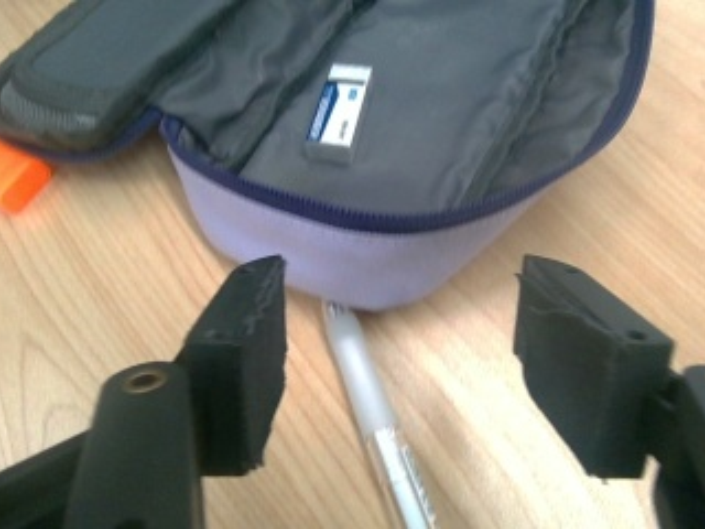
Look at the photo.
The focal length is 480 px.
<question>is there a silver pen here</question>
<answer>Yes</answer>
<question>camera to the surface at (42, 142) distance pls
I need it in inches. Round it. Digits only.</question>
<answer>8</answer>
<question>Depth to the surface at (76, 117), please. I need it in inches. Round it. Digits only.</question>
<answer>7</answer>
